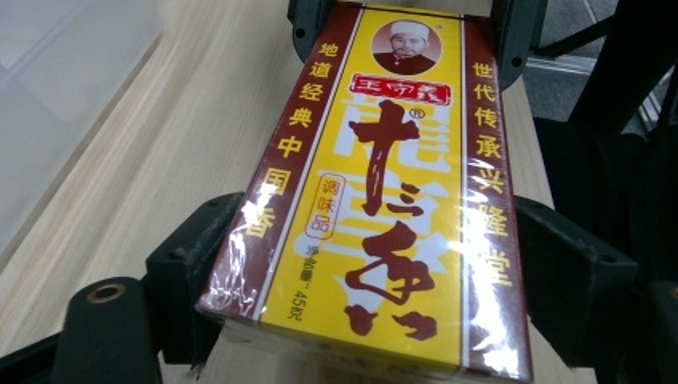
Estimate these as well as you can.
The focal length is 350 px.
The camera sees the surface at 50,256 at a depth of 13.8 cm.
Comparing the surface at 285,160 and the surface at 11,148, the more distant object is the surface at 11,148.
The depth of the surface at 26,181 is 13.6 cm.
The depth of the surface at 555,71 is 121.5 cm.
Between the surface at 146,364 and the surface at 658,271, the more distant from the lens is the surface at 658,271.
